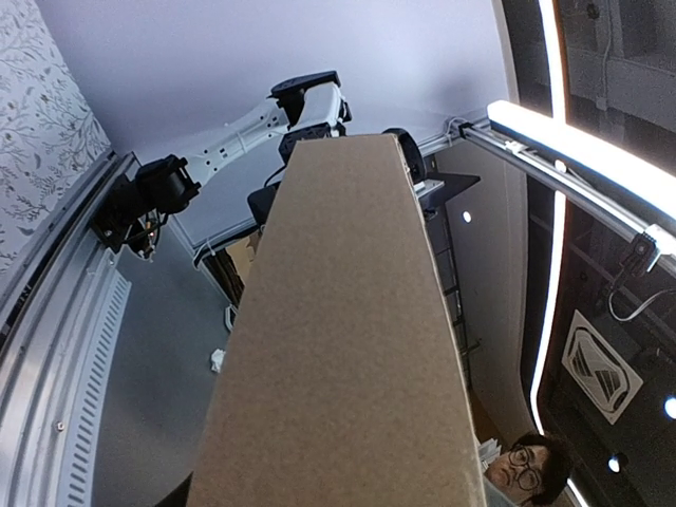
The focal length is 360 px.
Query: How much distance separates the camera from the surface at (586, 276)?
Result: 263.6 centimetres
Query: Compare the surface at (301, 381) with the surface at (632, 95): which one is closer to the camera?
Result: the surface at (301, 381)
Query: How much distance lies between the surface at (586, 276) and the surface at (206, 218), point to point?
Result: 312.2 centimetres
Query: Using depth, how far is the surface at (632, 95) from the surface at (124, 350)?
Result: 254.4 centimetres
